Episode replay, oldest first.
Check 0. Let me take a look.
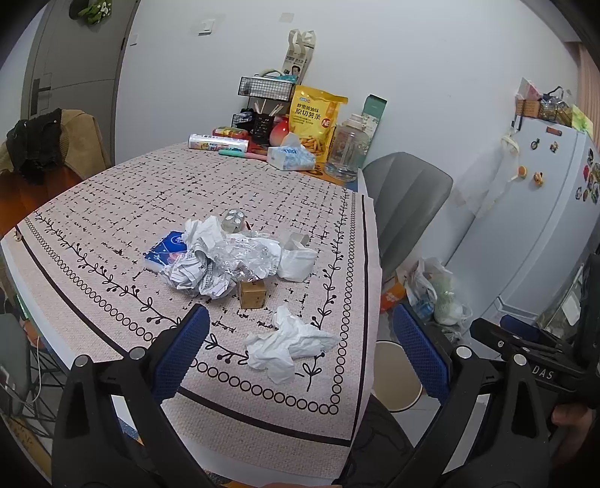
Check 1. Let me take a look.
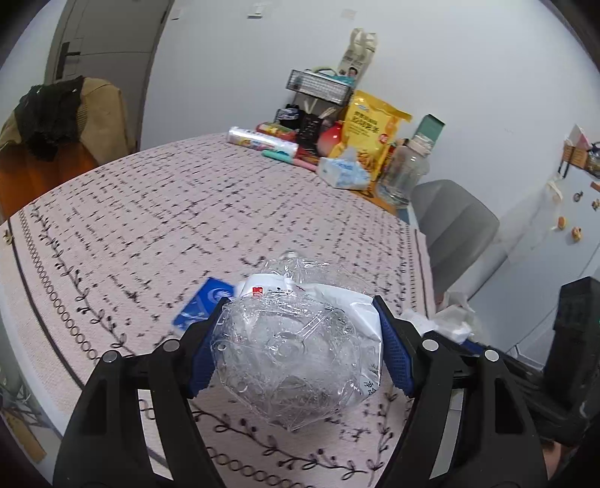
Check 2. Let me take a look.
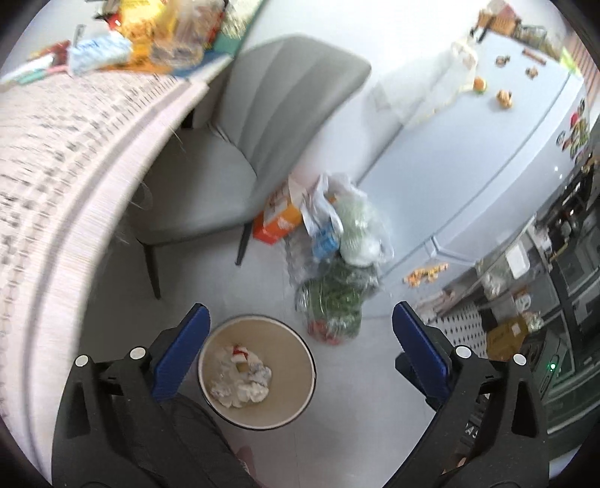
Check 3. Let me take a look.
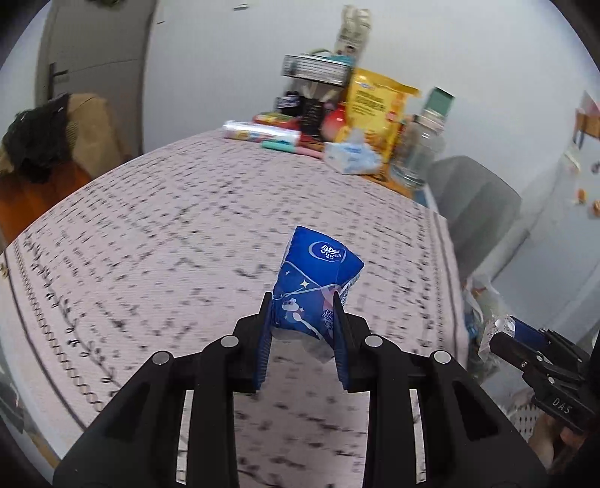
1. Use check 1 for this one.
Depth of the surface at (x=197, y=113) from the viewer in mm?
1178 mm
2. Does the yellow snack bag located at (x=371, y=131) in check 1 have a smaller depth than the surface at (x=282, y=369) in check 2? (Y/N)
N
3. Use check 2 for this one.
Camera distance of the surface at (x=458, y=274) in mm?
919 mm
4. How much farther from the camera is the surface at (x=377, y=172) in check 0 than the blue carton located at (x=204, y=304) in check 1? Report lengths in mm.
838 mm
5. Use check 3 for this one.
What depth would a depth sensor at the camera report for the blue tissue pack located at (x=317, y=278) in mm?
116 mm
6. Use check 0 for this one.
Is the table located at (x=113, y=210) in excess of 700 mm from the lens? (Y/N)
N
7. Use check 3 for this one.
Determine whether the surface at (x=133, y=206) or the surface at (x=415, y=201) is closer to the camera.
The surface at (x=133, y=206)
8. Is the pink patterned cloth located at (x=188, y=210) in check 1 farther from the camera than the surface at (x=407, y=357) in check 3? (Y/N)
Y
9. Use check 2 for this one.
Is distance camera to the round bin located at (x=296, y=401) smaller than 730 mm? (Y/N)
Y
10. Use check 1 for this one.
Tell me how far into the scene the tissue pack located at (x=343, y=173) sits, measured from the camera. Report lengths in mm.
563 mm
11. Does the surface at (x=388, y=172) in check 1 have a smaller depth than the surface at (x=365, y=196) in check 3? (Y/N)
N
